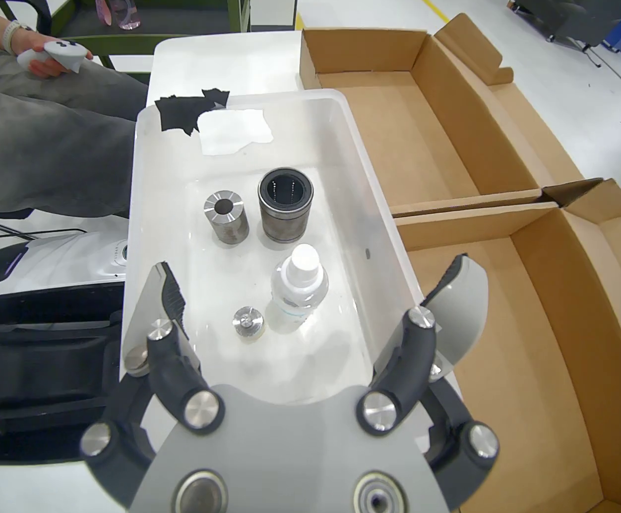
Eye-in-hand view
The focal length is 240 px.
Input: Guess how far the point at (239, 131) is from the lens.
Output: About 24.3 centimeters.
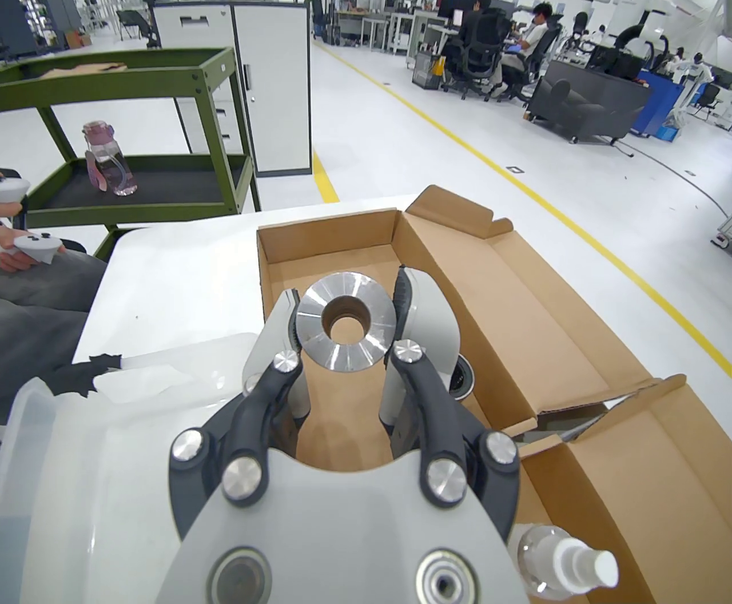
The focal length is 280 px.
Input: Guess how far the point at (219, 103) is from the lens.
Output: About 151.0 centimeters.
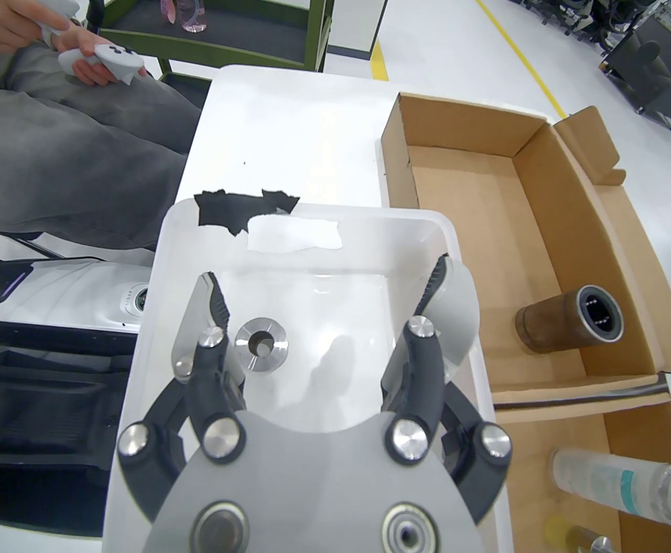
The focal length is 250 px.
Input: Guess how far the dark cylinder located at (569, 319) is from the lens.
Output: About 20.2 centimeters.
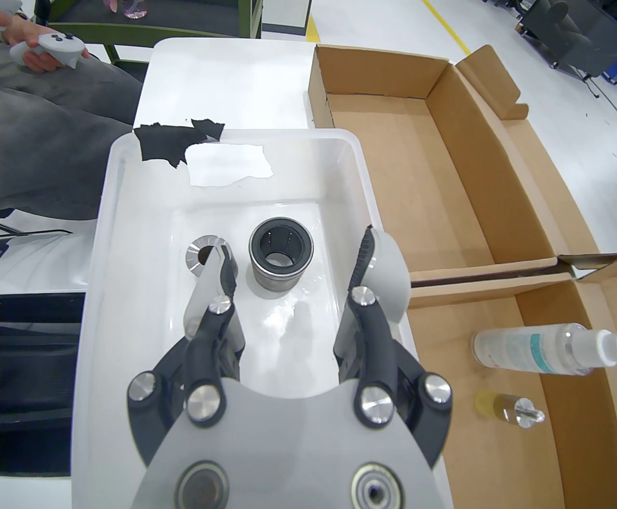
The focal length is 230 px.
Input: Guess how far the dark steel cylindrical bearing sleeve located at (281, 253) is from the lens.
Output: About 24.0 centimeters.
